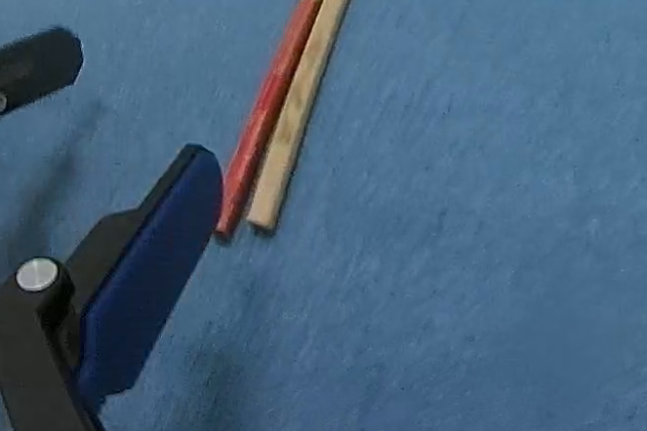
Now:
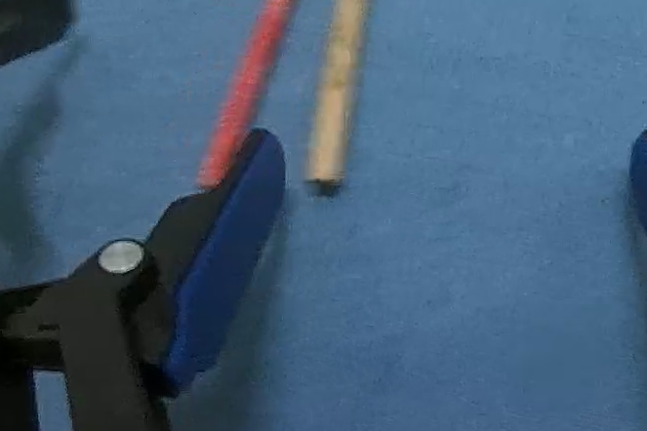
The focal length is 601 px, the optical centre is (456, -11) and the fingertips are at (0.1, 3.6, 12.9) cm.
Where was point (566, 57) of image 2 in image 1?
[554, 101]
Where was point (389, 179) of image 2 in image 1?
[381, 221]
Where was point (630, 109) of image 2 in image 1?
[620, 148]
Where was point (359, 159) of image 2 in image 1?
[355, 203]
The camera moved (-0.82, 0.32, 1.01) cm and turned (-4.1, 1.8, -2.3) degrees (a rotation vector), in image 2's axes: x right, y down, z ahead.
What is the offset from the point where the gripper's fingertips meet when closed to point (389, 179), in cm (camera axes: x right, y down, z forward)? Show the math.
Same point in image 1: (381, 221)
Lens distortion: too large to triangulate
Depth by eye ≈ 12.6 cm
Right of the camera ≈ -1.4 cm
Down from the camera ≈ 4.2 cm
From the fingertips = (right, down, depth) − fingertips = (-1.4, 4.2, 12.6) − (0.1, 3.6, 12.9) = (-1.5, 0.6, -0.3) cm
Between the fingers? yes
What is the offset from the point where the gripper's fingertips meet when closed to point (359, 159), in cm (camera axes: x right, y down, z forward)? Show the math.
Same point in image 1: (355, 203)
Lens distortion: too large to triangulate
Depth by eye ≈ 12.9 cm
Right of the camera ≈ -2.1 cm
Down from the camera ≈ 3.8 cm
From the fingertips = (right, down, depth) − fingertips = (-2.1, 3.8, 12.9) − (0.1, 3.6, 12.9) = (-2.2, 0.2, 0.0) cm
Between the fingers? maybe
